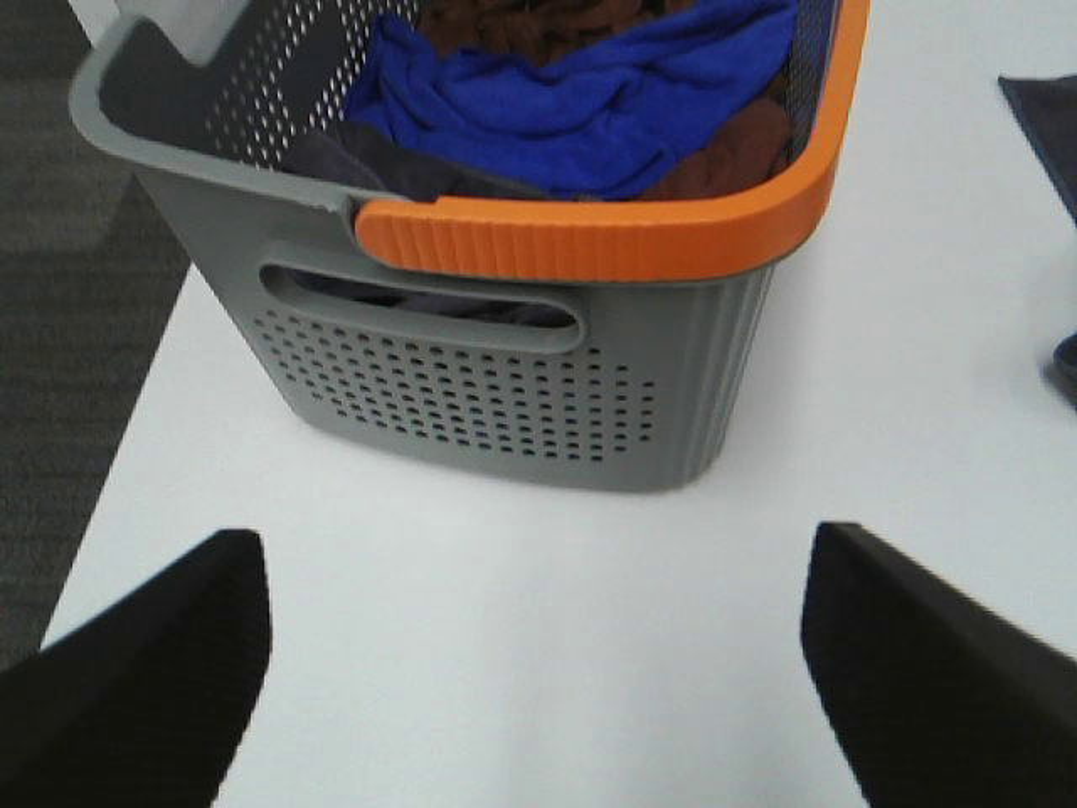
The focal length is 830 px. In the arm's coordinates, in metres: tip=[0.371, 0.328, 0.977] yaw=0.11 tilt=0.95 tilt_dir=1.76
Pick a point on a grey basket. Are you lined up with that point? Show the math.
Grey basket: at (615, 399)
Spot straight below the gripper: (583, 798)
Gap right in the picture ≈ 0.018 m
Gap up in the picture ≈ 0.129 m
Picture right, in the arm's axes = (cos(yaw), sin(yaw)) = (cos(0.11), sin(0.11)) = (0.994, 0.110)
Picture up, in the arm's axes = (-sin(yaw), cos(yaw)) = (-0.110, 0.994)
Move = gap right × picture right + gap up × picture up = 0.018 × (0.994, 0.110) + 0.129 × (-0.110, 0.994) = (0.004, 0.130) m
Goal = tip + move = (0.371, 0.328) + (0.004, 0.130) = (0.375, 0.458) m
Length of the move = √(0.004² + 0.130²) = 0.130 m
Lined up (within 0.02 m)? 0.130 ≥ 0.02, so no
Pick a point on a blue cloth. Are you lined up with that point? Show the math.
Blue cloth: at (596, 122)
Spot straight below the gripper: (583, 798)
Gap right in the picture ≈ 0.018 m
Gap up in the picture ≈ 0.358 m
Picture right, in the arm's axes = (cos(yaw), sin(yaw)) = (cos(0.11), sin(0.11)) = (0.994, 0.110)
Picture up, in the arm's axes = (-sin(yaw), cos(yaw)) = (-0.110, 0.994)
Move = gap right × picture right + gap up × picture up = 0.018 × (0.994, 0.110) + 0.358 × (-0.110, 0.994) = (-0.021, 0.358) m
Goal = tip + move = (0.371, 0.328) + (-0.021, 0.358) = (0.350, 0.686) m
Length of the move = √((-0.021)² + 0.358²) = 0.359 m
Lined up (within 0.02 m)? 0.359 ≥ 0.02, so no
